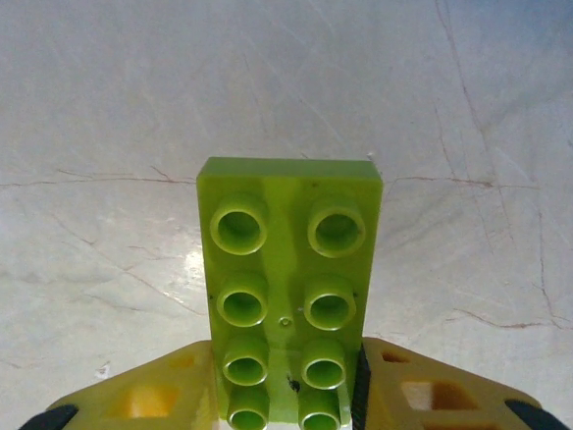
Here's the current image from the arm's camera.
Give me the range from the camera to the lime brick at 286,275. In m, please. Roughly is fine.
0.08 m from the camera.
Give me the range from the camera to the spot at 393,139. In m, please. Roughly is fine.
0.11 m from the camera.
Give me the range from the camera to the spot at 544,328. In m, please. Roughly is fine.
0.13 m from the camera.
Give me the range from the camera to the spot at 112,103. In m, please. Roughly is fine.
0.11 m from the camera.
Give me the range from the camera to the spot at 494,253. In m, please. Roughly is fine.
0.12 m from the camera.
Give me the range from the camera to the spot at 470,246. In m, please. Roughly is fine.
0.12 m from the camera.
